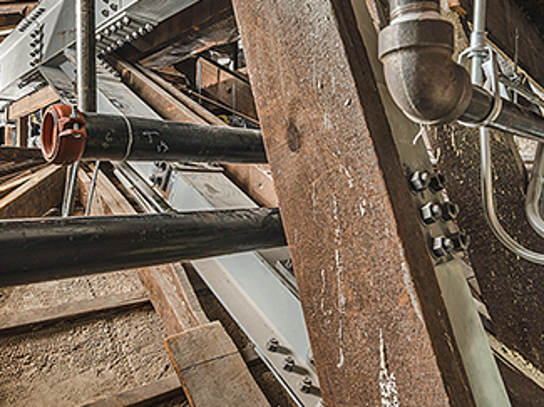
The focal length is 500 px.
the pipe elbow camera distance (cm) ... 70.0
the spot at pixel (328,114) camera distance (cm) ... 86.3
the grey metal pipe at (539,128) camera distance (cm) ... 98.1
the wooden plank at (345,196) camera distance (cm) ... 84.8
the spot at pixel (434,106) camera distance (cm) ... 70.1
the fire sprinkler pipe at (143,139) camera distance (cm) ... 96.5
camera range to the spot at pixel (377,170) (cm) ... 79.9
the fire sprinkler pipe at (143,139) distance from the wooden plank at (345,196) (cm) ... 41.0
